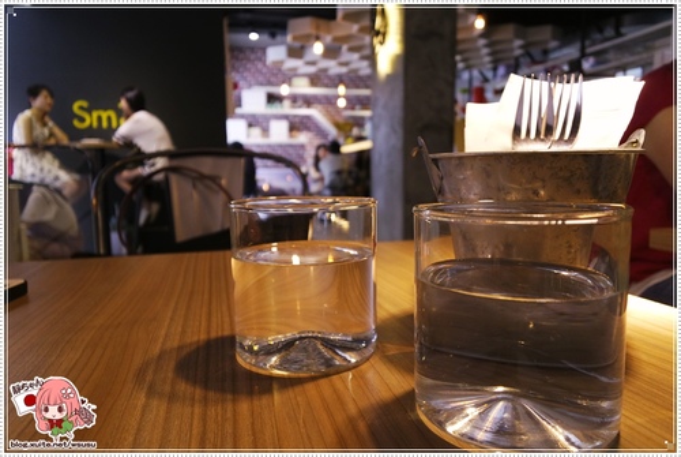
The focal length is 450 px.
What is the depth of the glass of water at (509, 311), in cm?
19.6
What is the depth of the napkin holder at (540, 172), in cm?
34.7
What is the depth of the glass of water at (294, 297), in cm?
26.6
